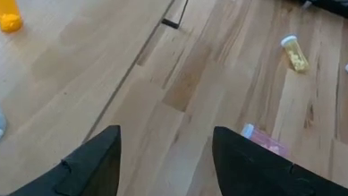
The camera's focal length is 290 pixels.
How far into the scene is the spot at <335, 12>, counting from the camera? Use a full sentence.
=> From the viewpoint of this photo, the spot at <335, 12> is 636 mm away.
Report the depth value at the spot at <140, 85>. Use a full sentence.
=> From where the picture was taken, the spot at <140, 85> is about 447 mm away.
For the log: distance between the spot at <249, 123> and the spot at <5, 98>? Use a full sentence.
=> The spot at <249, 123> and the spot at <5, 98> sit about 333 mm from each other.
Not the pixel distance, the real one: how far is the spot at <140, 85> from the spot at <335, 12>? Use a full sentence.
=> The actual distance between the spot at <140, 85> and the spot at <335, 12> is close to 463 mm.
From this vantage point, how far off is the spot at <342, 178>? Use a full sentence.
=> In this image, the depth of the spot at <342, 178> is roughly 440 mm.
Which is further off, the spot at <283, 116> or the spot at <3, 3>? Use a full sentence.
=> Comparing the spot at <3, 3> and the spot at <283, 116>, the more distant object is the spot at <283, 116>.
